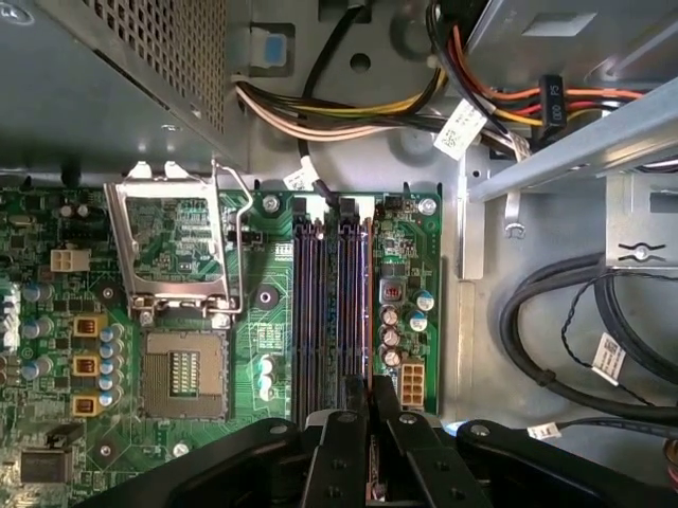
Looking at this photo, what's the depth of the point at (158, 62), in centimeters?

approx. 11 centimeters

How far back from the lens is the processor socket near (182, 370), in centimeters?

approx. 20 centimeters

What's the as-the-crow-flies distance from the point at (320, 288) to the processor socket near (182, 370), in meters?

approx. 0.08 meters

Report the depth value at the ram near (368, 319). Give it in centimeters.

approx. 18 centimeters

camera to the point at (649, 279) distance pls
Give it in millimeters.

approx. 203 millimeters

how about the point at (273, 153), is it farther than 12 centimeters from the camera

yes

